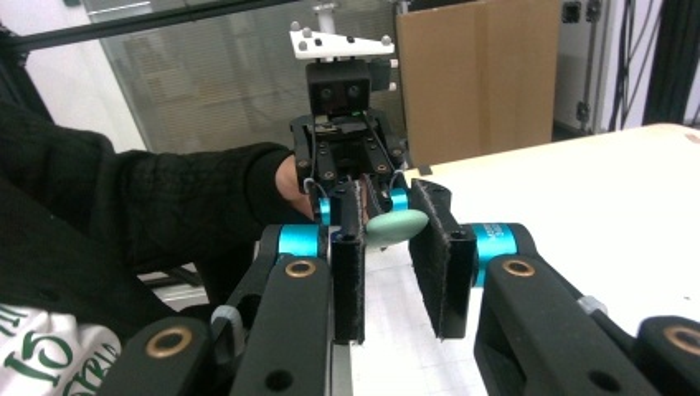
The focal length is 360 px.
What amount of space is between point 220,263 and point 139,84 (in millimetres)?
2146

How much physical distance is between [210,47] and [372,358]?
2281 millimetres

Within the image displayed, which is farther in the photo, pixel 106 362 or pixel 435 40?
pixel 435 40

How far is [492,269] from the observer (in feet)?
0.238

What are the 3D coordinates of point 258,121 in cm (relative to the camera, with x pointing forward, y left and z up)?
(236.4, 60.2, 50.2)

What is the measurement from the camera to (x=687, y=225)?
34.7cm

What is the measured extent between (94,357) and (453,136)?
71.37 inches

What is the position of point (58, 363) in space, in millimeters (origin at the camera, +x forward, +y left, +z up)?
(253, 207, -118)

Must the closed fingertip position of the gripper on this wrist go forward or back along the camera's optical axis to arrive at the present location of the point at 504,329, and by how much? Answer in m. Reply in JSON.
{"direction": "back", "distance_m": 0.047}

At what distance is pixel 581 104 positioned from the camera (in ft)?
6.770

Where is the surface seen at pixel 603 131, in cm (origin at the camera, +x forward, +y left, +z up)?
(191.0, -136.0, 35.6)

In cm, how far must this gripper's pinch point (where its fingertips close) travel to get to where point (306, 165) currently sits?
11.9

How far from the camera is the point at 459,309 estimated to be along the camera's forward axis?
0.288ft

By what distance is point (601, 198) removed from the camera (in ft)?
1.363

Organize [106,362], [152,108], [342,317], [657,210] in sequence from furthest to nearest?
[152,108], [657,210], [106,362], [342,317]

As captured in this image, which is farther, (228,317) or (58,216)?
(58,216)

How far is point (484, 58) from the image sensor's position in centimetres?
175.2

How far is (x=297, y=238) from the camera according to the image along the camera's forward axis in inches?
3.44

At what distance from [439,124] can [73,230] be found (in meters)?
1.713

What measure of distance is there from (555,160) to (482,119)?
1428 millimetres

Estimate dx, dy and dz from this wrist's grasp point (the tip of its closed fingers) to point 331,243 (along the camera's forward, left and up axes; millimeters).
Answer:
(-31, 13, -4)

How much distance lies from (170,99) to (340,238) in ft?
8.076

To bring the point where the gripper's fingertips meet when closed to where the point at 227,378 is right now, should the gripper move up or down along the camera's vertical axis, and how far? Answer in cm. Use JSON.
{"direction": "down", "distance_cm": 2.4}

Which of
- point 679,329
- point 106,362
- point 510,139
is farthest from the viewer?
point 510,139

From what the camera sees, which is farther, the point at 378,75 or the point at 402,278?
the point at 402,278

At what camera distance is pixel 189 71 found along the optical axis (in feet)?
7.081

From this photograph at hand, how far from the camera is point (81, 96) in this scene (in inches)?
79.04
